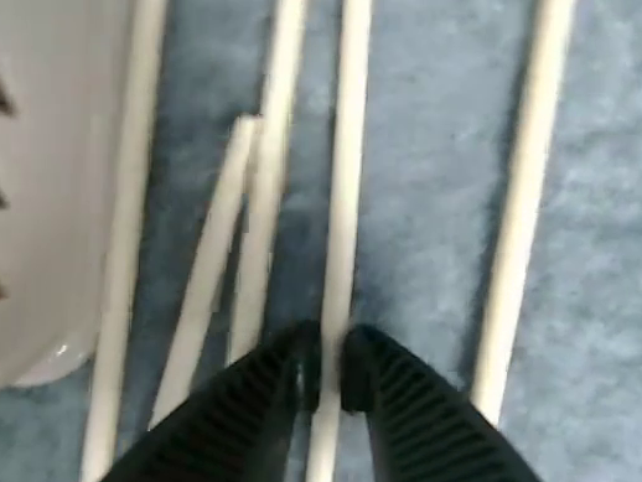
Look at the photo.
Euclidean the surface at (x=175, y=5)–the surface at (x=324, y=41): 1.4 in
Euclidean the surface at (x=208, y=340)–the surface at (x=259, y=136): 2.0 in
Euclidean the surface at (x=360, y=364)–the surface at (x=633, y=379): 2.5 in
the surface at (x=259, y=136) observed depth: 5.1 in
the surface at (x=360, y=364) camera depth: 4.4 in
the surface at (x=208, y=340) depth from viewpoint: 5.4 in
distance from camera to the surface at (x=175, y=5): 5.2 in
